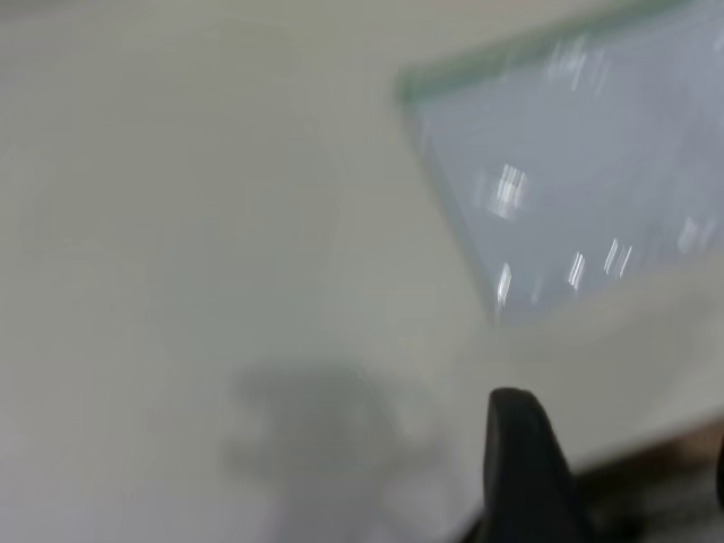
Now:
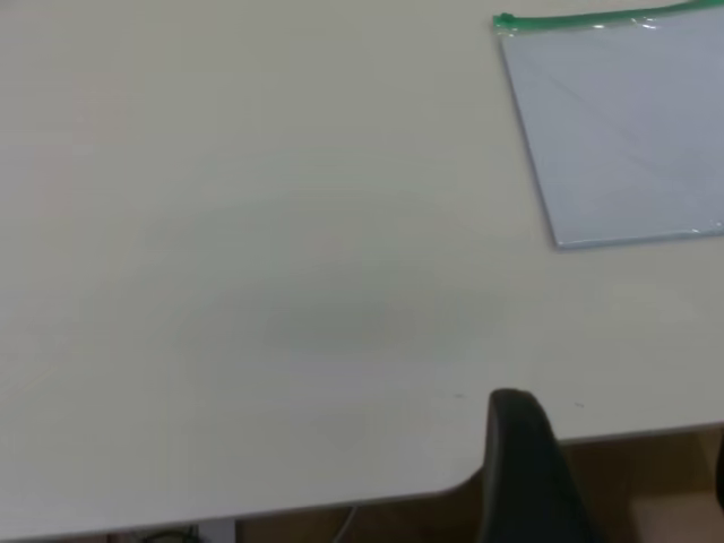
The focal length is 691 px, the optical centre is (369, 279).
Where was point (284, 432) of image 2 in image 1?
out of view
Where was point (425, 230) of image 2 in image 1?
[373, 346]
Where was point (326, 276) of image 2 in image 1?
[298, 417]
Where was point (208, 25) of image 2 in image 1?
[102, 171]
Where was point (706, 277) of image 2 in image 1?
[620, 329]
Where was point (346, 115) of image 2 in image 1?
[270, 243]
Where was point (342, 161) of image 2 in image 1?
[280, 294]
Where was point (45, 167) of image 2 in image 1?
[5, 379]
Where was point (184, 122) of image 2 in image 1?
[118, 292]
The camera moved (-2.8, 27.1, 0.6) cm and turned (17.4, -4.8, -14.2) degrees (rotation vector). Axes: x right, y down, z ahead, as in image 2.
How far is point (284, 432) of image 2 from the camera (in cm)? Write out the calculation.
In image 1: out of view, so can't triangulate
Estimated depth: about 46.3 cm
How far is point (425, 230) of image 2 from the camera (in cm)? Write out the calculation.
In image 1: (373, 346)
Lens distortion: small
With the camera's turn undone = (373, 346) rotated by (-17.4, 4.8, 14.2) degrees = (388, 576)
Shift in y = 576 - 230 = 346 px
Pixels from centre = 576 - 279 = 297 px
Depth = (focal length * move down - pixels from centre * move ahead) / shift = (691 * 27.1 - 297 * 0.6) / 346 = (18726.1 - 178.2) / 346 = 18547.9 / 346 = 53.6 cm
